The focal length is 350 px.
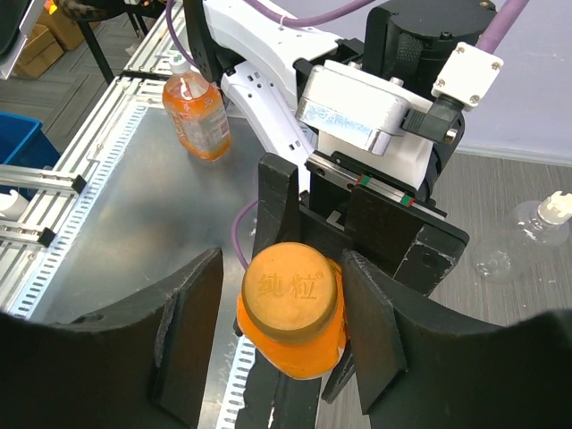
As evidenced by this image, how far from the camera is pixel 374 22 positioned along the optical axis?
0.20 m

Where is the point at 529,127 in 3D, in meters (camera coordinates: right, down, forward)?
(0.479, -0.172, 0.685)

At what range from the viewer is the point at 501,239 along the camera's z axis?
0.50 meters

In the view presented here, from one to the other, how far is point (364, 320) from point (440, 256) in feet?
0.23

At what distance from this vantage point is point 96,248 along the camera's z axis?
606 millimetres

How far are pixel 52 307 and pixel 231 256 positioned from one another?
296 mm

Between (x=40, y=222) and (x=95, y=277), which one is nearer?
(x=95, y=277)

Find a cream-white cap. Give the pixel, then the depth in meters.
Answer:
(555, 206), 0.405 meters

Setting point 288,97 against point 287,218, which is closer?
point 287,218

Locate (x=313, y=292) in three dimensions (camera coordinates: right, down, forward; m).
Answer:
(0.010, 0.030, 0.133)

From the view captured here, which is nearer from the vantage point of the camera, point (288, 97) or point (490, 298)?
point (288, 97)

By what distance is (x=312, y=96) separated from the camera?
13.8 centimetres

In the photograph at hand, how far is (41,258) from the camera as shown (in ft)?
1.97

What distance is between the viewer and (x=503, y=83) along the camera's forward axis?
620 millimetres

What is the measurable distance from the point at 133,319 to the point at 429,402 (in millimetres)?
59

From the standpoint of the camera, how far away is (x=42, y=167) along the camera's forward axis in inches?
52.88

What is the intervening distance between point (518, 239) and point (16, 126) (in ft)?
5.25

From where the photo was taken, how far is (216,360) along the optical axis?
1.656 ft
